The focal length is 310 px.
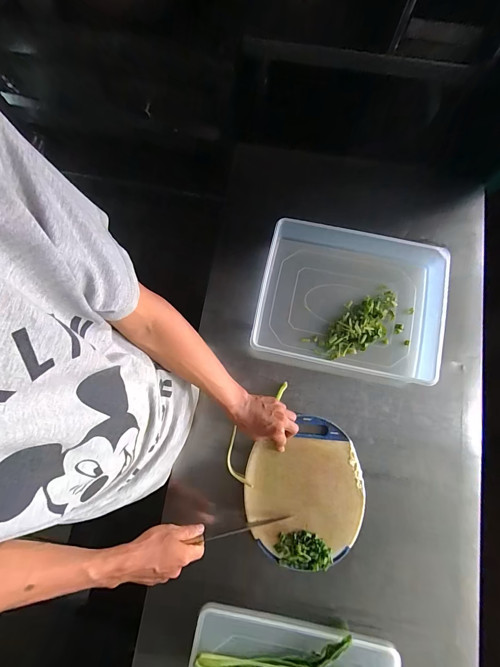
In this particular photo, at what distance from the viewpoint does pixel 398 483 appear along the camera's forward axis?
0.594 meters

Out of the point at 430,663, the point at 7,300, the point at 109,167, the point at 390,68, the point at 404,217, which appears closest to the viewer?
the point at 7,300

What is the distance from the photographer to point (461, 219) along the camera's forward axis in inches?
34.17

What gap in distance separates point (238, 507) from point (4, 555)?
1.359 feet

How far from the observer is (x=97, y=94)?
97.0 centimetres

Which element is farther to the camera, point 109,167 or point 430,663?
point 109,167

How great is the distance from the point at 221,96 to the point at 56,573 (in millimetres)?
1147

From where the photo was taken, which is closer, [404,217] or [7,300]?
[7,300]

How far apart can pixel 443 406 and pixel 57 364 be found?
669 millimetres

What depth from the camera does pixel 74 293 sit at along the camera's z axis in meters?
0.258

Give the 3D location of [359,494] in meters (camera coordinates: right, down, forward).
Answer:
(0.208, 0.307, 0.583)

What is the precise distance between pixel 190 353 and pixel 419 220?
91.5 centimetres

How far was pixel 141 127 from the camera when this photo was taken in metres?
1.018

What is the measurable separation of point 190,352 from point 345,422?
1.223ft

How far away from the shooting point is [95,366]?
29.3 centimetres

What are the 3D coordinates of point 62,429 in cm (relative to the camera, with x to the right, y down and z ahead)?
(-15.9, 8.2, 26.0)

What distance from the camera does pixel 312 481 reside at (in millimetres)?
583

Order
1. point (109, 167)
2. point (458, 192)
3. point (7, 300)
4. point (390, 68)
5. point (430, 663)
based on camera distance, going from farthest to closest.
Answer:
point (109, 167) > point (458, 192) > point (390, 68) > point (430, 663) > point (7, 300)

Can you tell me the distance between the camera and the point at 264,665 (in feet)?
1.708

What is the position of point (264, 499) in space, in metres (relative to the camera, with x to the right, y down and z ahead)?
(0.027, 0.312, 0.574)

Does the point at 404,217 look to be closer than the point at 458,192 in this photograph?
No

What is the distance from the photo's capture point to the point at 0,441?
0.686 ft

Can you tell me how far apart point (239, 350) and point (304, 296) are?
0.190 m
